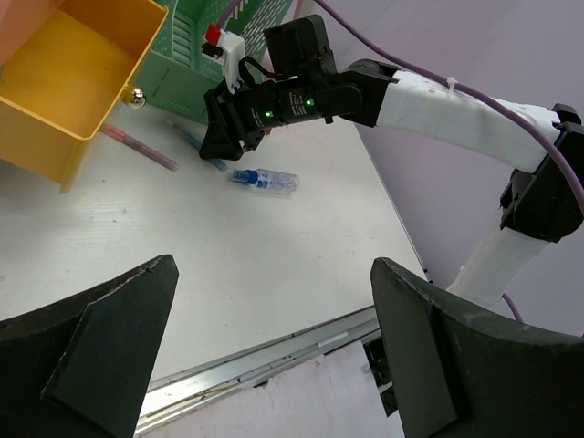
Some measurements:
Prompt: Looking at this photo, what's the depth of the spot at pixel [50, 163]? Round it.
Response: Somewhere near 11 in.

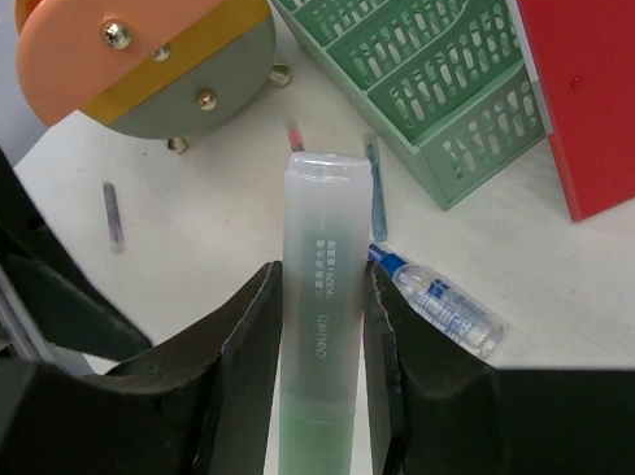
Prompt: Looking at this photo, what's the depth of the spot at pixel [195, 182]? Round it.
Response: Somewhere near 24 in.

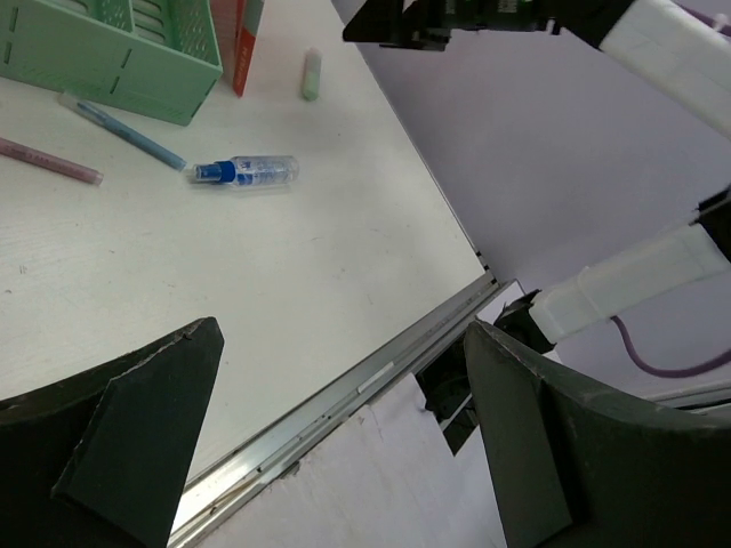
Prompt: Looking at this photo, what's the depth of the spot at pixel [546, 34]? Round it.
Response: Somewhere near 28 in.

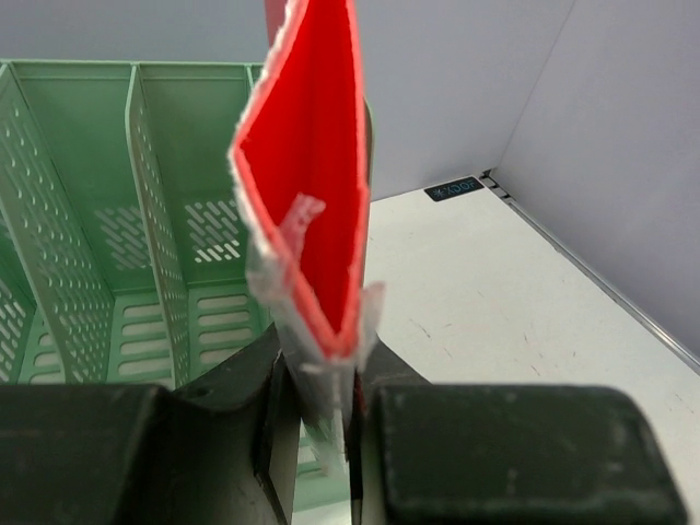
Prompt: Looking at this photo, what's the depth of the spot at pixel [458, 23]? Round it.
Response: Somewhere near 20 in.

